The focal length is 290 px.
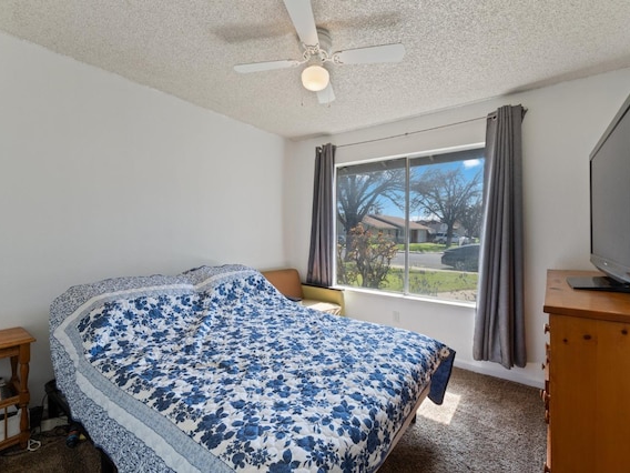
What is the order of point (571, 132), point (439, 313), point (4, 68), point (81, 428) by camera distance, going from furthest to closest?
1. point (439, 313)
2. point (571, 132)
3. point (4, 68)
4. point (81, 428)

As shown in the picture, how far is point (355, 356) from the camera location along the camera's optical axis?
62.7 inches

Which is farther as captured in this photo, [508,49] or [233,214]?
[233,214]

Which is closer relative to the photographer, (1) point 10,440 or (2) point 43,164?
(1) point 10,440

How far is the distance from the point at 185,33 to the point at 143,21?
231mm

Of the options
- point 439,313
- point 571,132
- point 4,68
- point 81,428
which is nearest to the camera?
point 81,428

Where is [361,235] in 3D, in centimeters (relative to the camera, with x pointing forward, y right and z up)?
(371, 58, 1)

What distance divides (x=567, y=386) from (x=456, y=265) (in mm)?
2202

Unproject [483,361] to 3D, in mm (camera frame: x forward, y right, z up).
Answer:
(2768, 1585, -1177)

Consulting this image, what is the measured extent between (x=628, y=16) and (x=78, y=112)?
11.9 ft

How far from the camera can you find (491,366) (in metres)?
2.74

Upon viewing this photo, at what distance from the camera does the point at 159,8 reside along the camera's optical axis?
5.37 feet

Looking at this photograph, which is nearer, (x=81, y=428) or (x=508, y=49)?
(x=81, y=428)

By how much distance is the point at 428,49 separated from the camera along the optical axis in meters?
2.00

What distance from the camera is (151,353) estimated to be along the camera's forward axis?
1.59 metres

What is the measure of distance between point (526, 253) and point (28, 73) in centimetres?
408

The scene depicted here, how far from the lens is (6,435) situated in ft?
5.60

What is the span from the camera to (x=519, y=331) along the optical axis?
98.5 inches

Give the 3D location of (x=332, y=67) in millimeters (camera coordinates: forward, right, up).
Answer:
(2219, 130, 1282)

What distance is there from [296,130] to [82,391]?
319cm

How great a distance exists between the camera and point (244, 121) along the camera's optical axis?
341 cm

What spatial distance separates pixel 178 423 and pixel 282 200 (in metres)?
3.18

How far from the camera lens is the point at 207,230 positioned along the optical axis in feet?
10.1
